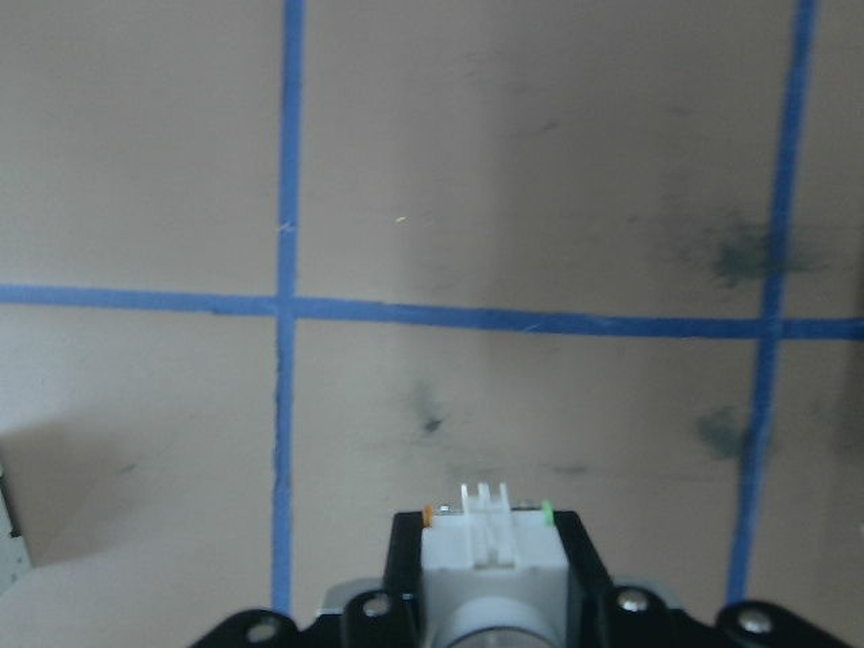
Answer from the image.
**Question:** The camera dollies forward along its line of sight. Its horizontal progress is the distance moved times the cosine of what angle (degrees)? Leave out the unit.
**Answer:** 81

